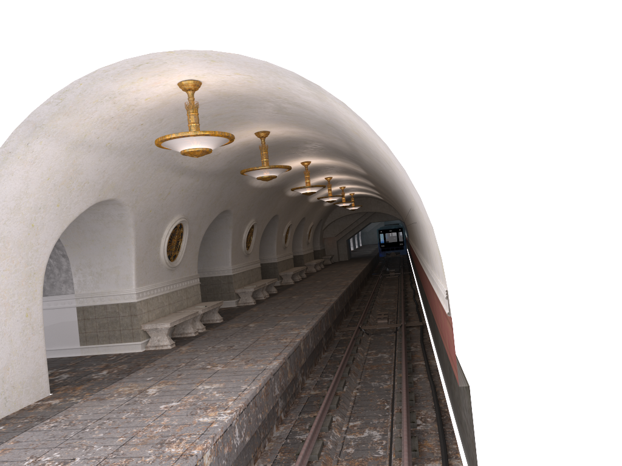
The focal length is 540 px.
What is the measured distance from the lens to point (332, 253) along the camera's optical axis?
3622 cm

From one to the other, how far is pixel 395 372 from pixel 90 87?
25.8 feet

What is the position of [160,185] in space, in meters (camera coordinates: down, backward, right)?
(-0.91, -10.23, -2.87)

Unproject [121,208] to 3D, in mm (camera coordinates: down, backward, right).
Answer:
(-439, -9610, -3376)

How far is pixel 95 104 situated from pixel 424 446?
19.9 ft

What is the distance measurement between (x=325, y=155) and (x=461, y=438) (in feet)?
27.3

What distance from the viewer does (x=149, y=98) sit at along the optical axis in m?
7.12

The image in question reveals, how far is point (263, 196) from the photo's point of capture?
17.3 metres

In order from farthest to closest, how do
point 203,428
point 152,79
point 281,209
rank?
point 281,209 > point 152,79 > point 203,428

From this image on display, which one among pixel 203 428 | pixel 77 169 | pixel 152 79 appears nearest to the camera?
pixel 203 428

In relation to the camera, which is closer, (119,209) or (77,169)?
(77,169)

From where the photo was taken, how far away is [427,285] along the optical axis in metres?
10.5

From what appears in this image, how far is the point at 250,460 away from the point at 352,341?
6.72 m

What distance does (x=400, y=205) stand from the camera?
53.0 feet

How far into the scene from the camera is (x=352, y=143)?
364 inches

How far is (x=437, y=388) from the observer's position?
9.59m

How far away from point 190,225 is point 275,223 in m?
9.09

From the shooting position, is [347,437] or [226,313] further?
[226,313]

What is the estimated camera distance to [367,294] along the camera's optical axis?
24628 millimetres

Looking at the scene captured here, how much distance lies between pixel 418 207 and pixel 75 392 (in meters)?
5.50

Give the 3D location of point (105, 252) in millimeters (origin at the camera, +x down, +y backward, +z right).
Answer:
(371, -10443, -3974)

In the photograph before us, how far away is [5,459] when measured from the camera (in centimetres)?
535

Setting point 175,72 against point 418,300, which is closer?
point 175,72
